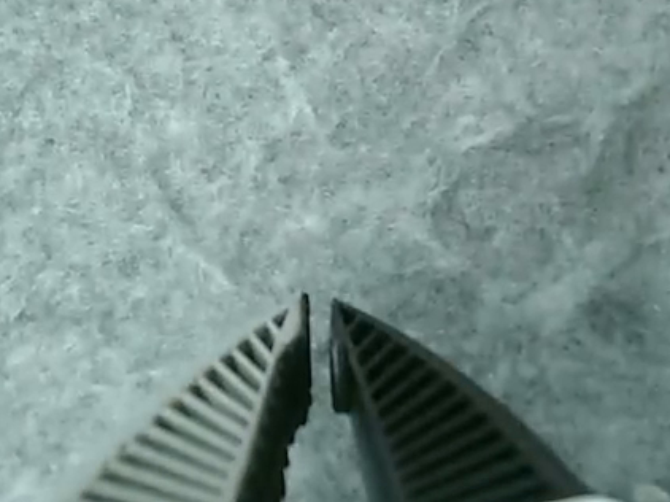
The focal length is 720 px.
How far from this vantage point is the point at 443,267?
16.9 cm

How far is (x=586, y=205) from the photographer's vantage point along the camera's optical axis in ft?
0.545

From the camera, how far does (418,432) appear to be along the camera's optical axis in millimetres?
98

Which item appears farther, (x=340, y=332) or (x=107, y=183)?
(x=107, y=183)

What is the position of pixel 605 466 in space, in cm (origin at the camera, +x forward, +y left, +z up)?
(15.4, -5.9, -4.7)

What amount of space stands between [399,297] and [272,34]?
0.259ft

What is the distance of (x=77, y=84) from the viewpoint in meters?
0.197

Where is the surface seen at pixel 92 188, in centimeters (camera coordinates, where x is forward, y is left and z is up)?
(19.0, 6.2, 1.6)

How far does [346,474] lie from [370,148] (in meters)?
0.077

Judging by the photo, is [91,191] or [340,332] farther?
[91,191]

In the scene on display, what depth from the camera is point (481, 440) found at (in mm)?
94

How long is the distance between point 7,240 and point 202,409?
0.370 ft

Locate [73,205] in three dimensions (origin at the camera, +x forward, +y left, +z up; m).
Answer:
(0.190, 0.067, 0.012)

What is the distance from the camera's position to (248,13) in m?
0.193

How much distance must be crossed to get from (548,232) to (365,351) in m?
0.069

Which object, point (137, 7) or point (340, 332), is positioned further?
point (137, 7)

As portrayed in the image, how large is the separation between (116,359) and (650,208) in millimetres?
132

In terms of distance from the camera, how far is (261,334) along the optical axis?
12.3 cm

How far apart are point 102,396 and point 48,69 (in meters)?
0.090

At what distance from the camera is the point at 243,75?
0.189m

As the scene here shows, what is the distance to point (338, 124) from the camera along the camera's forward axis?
18.2 centimetres
